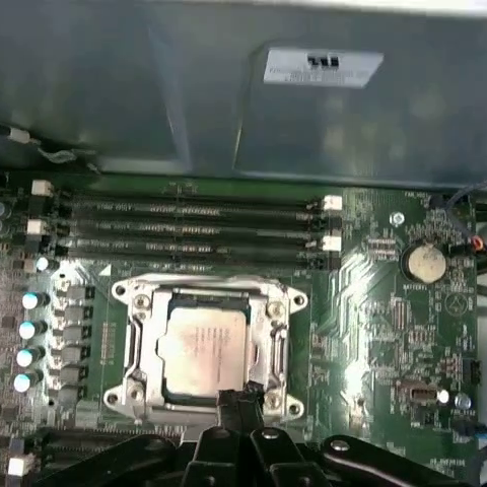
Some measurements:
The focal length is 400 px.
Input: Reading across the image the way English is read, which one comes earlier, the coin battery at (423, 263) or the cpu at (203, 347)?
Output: the cpu
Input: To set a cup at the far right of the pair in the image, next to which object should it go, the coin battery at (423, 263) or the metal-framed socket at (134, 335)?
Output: the coin battery
